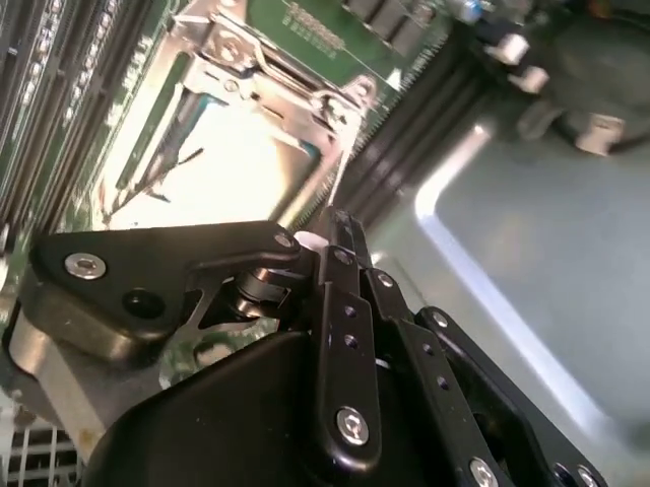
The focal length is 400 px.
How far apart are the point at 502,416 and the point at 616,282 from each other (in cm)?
7.9

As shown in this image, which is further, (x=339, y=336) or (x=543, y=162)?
(x=543, y=162)

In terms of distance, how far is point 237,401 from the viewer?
0.215 ft

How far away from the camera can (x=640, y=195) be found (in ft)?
0.443

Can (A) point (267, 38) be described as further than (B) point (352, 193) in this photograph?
No

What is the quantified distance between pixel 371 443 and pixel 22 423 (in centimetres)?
25.1

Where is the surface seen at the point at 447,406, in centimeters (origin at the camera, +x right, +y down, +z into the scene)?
(2.3, 3.0, 7.4)

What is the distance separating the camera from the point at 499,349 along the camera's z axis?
0.155m

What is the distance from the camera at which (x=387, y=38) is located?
133mm

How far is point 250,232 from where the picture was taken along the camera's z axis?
0.342 feet

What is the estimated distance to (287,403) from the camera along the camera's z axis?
0.070 meters

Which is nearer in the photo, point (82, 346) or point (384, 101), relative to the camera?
point (82, 346)

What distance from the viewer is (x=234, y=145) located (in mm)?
138

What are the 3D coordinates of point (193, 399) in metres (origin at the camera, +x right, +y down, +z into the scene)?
(-0.020, 0.024, 0.062)

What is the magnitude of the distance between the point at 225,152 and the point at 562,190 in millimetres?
128

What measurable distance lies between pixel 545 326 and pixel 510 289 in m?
0.019

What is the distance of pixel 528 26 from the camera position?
0.516ft
